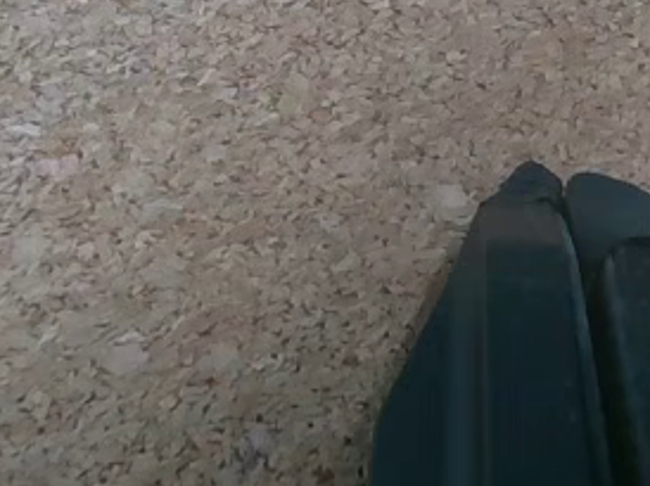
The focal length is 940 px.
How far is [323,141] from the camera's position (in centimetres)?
10.9

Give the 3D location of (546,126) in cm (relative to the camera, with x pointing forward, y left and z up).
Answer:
(10.8, -2.6, 1.4)

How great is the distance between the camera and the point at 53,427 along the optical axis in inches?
3.84

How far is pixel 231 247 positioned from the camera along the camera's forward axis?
4.11 inches

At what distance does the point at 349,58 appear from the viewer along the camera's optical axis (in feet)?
0.37

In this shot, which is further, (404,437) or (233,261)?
(233,261)

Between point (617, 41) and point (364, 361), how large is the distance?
5.2 cm

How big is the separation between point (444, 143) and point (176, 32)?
0.119 feet

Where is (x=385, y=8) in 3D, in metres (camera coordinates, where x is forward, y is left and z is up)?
(0.117, -0.008, 0.030)

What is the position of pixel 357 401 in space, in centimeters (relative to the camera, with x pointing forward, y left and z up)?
(9.6, -0.3, -1.6)

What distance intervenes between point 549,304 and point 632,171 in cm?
4.0

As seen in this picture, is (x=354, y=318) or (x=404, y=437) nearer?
(x=404, y=437)

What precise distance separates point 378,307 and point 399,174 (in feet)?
0.05

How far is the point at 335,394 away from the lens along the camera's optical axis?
9.7 centimetres

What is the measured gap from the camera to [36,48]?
11.7cm

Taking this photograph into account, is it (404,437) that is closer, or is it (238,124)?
(404,437)

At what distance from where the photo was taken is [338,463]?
94 mm

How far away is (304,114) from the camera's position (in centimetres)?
11.1

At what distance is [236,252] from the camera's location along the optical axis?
104 millimetres

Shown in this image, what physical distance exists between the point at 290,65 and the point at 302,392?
40 mm

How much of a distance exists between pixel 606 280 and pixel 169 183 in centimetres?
5.4
